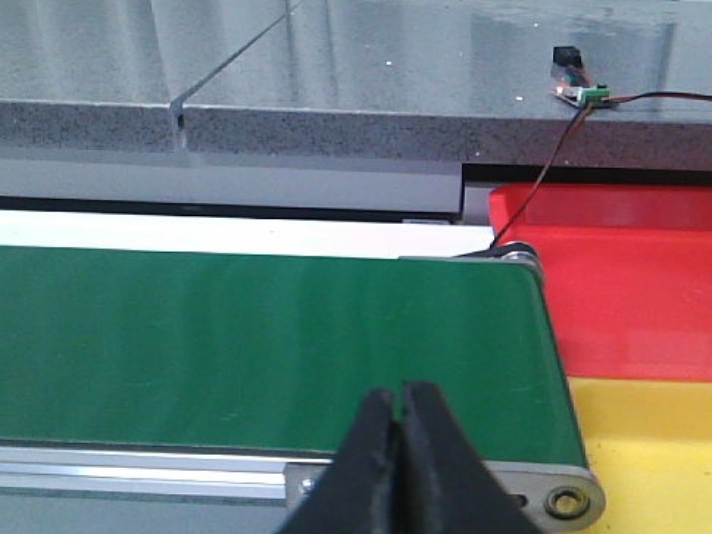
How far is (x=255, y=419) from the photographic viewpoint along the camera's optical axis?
28.5cm

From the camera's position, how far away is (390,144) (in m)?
0.560

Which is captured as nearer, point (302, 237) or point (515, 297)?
point (515, 297)

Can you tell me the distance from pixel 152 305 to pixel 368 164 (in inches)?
10.38

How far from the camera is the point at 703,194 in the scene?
561 mm

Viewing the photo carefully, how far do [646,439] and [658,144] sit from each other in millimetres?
259

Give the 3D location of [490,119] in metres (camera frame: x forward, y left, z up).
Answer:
(0.541, -0.102, 0.111)

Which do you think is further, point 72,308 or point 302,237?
point 302,237

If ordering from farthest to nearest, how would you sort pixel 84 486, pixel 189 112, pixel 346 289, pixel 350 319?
1. pixel 189 112
2. pixel 346 289
3. pixel 350 319
4. pixel 84 486

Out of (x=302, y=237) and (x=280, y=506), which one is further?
(x=302, y=237)

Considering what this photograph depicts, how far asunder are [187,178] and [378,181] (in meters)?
0.157

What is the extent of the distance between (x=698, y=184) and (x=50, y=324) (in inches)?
18.86

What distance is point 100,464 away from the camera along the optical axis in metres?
0.276

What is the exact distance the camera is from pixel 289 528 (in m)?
0.077

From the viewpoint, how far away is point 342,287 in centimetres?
36.8

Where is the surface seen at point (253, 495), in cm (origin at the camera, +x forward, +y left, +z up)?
(27.5, 3.8, -8.4)

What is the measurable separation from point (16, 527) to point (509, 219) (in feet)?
1.206

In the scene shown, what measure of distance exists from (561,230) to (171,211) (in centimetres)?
32.6

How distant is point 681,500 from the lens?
1.095 feet

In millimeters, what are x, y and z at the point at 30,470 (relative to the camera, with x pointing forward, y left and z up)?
(279, 120, -75)

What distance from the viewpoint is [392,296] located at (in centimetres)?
36.0

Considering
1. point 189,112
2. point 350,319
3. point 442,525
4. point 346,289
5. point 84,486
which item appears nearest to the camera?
point 442,525

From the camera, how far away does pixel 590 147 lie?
0.543 metres
